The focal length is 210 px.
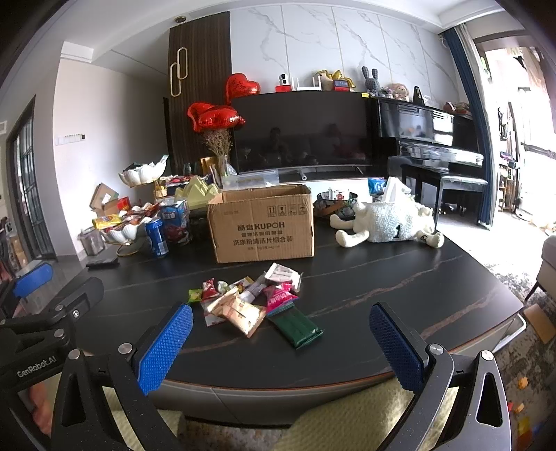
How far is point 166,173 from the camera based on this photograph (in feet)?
7.760

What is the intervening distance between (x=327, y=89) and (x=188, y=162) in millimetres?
1478

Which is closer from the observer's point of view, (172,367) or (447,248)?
(172,367)

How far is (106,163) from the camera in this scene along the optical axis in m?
1.953

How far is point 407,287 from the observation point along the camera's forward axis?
0.366 metres

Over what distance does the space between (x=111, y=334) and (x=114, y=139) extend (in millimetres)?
3042

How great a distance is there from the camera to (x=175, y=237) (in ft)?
2.024

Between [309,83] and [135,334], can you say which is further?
[309,83]

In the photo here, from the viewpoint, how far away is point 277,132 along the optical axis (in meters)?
1.702

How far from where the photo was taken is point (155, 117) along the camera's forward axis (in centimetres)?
289.2

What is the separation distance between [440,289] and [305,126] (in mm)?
1729

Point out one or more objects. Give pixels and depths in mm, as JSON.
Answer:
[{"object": "box", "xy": [260, 225], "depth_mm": 461}, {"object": "dark green packet", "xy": [295, 328], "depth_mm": 303}]

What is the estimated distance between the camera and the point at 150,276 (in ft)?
1.564

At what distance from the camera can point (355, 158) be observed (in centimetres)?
180.2

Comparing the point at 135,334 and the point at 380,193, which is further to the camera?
the point at 380,193

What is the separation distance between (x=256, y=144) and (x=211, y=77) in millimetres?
855

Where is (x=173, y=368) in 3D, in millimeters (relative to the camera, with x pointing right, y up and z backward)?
(-159, -191, -245)

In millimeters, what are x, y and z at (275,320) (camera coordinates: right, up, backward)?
(-10, -131, -328)
